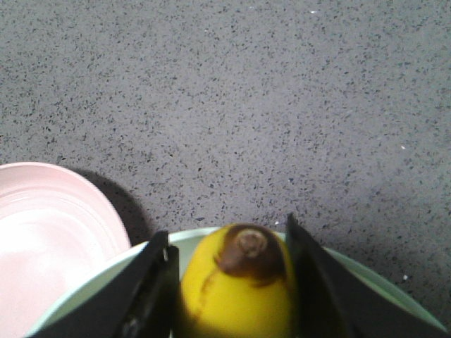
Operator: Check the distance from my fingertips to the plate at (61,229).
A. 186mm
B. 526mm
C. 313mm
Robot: A
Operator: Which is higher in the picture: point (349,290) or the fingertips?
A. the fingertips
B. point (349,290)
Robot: A
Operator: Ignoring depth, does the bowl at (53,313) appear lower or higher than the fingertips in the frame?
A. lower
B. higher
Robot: A
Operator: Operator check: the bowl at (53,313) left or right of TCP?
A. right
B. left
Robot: B
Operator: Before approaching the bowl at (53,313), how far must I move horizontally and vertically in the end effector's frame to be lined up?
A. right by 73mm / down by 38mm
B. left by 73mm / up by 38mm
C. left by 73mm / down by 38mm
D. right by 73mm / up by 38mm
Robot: C
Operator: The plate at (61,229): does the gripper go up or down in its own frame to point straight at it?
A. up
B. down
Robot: B
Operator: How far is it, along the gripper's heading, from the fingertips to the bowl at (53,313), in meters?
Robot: 0.014m.
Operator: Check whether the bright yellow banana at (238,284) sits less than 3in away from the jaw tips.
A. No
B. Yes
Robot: B
